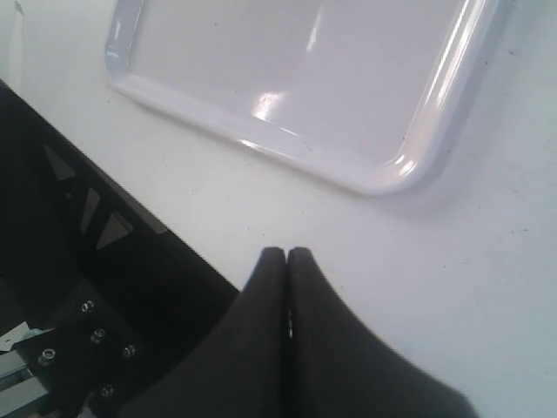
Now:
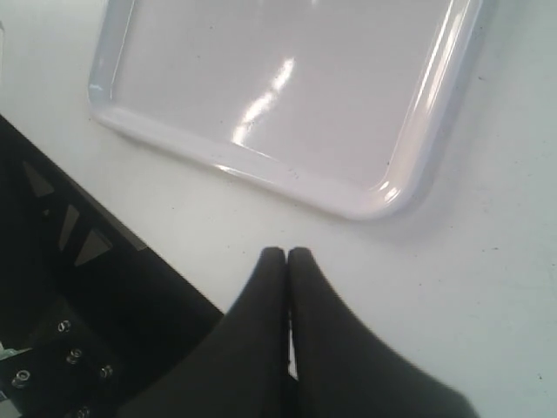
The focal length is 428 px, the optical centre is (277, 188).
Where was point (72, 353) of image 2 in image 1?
[96, 332]
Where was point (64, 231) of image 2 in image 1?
[86, 214]
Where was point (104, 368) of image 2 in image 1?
[127, 348]
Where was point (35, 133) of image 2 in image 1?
[56, 117]
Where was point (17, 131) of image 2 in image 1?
[38, 115]
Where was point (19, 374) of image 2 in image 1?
[45, 353]
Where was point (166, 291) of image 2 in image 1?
[187, 273]
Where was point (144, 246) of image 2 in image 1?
[165, 229]
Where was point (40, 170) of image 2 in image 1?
[61, 154]
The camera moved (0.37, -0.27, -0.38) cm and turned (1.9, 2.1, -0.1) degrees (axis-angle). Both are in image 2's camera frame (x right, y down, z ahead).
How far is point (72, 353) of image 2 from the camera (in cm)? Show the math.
Match in image 1: (96, 332)
Lens distortion: small
Without the rotation = (96, 332) rotated by (-1.9, -2.1, 0.1) degrees = (75, 350)
Parallax in x = 75 - 72 = 3 px, too small to triangulate
Depth ~ 32.0 cm
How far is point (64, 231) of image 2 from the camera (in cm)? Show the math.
Match in image 1: (86, 214)
Lens distortion: small
Without the rotation = (86, 214) rotated by (-1.9, -2.1, 0.1) degrees = (66, 229)
Parallax in x = 66 - 64 = 2 px, too small to triangulate
Depth ~ 44.2 cm
